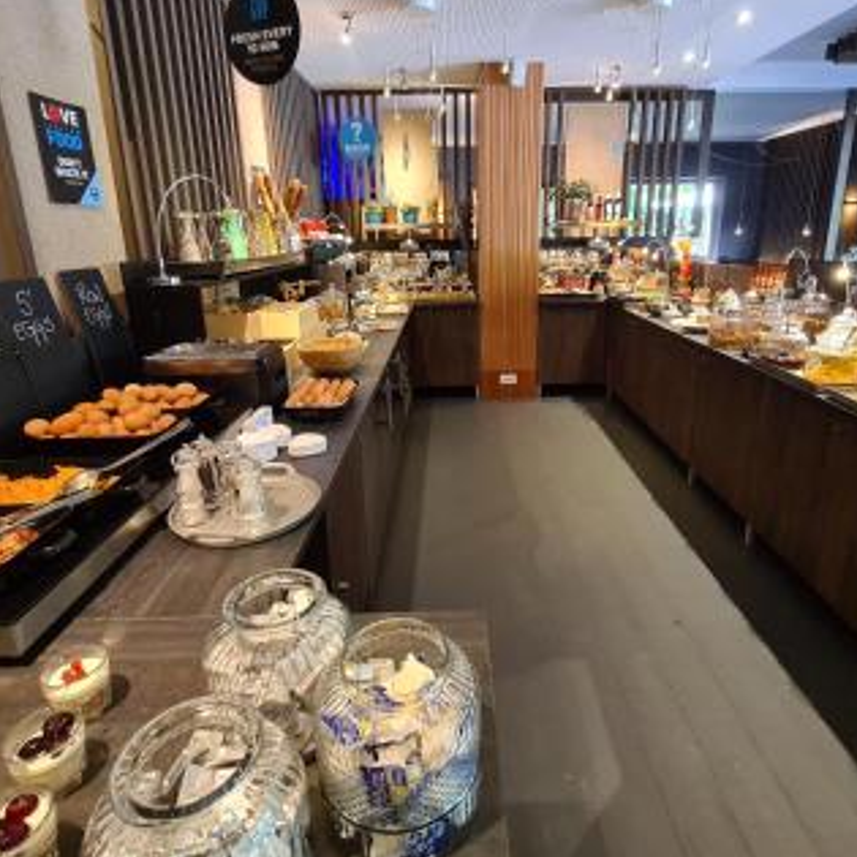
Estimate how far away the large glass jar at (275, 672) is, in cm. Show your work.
Edge pixels: (275, 568), (307, 753)
Physical size: about 24.8 cm
Size in pixels = sqrt((307 - 275)^2 + (753 - 568)^2) = 188 px
Focal length: about 560 px
Distance = focal length * physical size / size in pixels = 560 * 24.8 / 188 = 73.9 cm
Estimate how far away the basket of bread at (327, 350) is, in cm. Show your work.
Edge pixels: (296, 352), (365, 346)
Physical size: about 31.1 cm
Size in pixels = sqrt((365 - 296)^2 + (352 - 346)^2) = 69 px
Distance = focal length * physical size / size in pixels = 560 * 31.1 / 69 = 252.4 cm
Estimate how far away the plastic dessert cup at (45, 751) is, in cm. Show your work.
Edge pixels: (56, 709), (56, 795)
Physical size: about 10.7 cm
Size in pixels = 795 - 709 = 86 px
Distance = focal length * physical size / size in pixels = 560 * 10.7 / 86 = 69.7 cm
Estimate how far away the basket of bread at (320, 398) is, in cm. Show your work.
Edge pixels: (285, 397), (354, 400)
Physical size: about 26.1 cm
Size in pixels = sqrt((354 - 285)^2 + (400 - 397)^2) = 69 px
Distance = focal length * physical size / size in pixels = 560 * 26.1 / 69 = 211.8 cm
